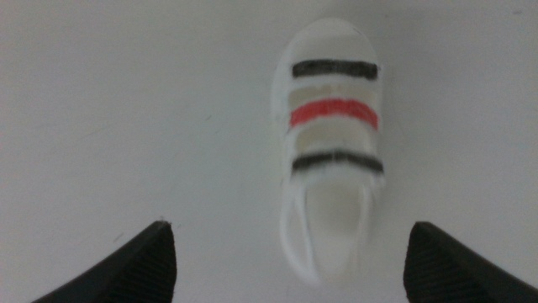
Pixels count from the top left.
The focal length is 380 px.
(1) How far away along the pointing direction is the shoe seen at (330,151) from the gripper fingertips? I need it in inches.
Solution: Roughly 2.2 inches
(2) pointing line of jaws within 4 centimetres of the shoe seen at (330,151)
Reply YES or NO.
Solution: YES
